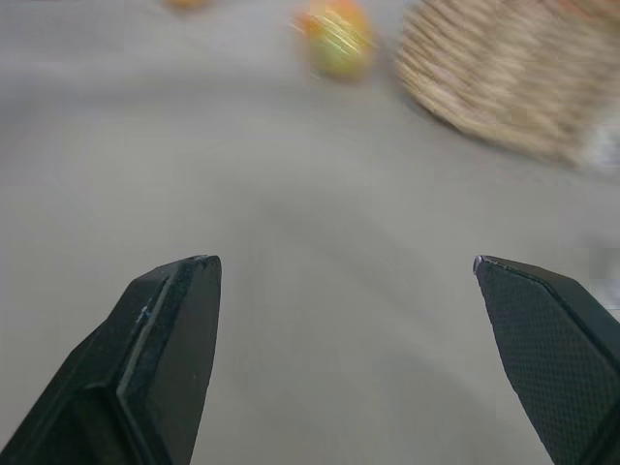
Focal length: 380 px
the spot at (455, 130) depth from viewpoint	29.7 centimetres
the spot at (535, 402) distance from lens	7.5 centimetres
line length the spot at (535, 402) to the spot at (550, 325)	1.7 centimetres
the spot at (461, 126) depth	29.2 centimetres
